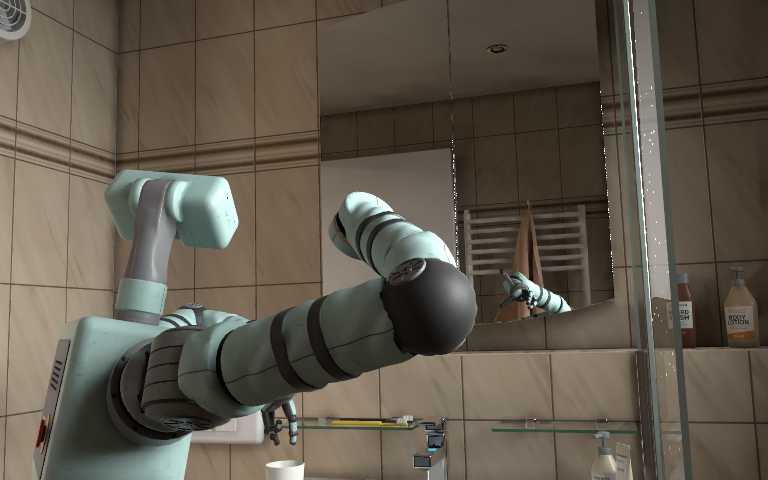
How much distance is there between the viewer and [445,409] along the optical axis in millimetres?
1714

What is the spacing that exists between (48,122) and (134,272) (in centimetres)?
123.5

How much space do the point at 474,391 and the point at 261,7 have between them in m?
1.31

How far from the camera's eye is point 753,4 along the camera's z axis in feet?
5.75

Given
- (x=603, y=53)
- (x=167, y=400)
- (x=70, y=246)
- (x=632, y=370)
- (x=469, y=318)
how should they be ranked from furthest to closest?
(x=70, y=246)
(x=603, y=53)
(x=632, y=370)
(x=167, y=400)
(x=469, y=318)

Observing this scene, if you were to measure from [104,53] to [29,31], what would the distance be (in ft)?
1.01

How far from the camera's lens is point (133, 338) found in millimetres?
852

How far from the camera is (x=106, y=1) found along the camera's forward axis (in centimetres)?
228.5

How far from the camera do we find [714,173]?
1.74 meters

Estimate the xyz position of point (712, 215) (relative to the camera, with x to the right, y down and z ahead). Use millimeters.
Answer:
(793, -59, 1731)

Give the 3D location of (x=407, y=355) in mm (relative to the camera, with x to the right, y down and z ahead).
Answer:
(22, 107, 666)

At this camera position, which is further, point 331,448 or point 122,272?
point 122,272

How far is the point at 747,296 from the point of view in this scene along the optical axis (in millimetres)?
1602

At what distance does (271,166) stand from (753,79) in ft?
4.24

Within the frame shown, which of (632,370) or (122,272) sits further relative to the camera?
(122,272)

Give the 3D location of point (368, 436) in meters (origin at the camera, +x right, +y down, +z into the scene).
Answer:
(-0.038, 0.484, 1.764)

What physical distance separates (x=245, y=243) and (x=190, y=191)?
108.3cm

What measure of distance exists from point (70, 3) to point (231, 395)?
180.6 centimetres

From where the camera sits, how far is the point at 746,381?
152.7 centimetres

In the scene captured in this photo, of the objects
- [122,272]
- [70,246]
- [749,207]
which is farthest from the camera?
[122,272]

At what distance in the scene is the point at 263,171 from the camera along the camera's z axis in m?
2.11

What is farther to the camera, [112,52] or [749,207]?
[112,52]

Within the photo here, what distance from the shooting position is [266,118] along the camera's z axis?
212.9 centimetres
